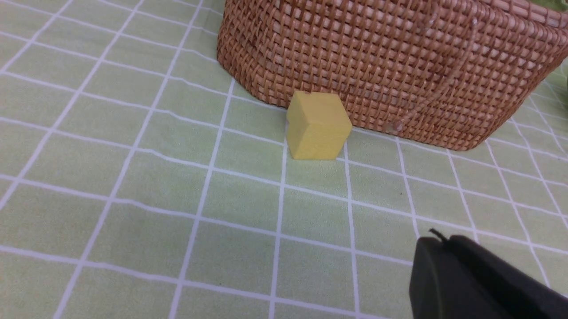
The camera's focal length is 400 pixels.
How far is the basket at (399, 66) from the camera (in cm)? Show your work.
Physical size ≈ 23.1 cm
Opposite edges: (232, 75), (547, 75)
Apparent size = 547 - 232 = 315 px
Distance = focal length · physical size / apparent size = 400 · 23.1 / 315 = 29.3 cm
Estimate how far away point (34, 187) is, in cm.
19.7
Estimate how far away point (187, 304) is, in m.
0.183
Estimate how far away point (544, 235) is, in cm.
31.4
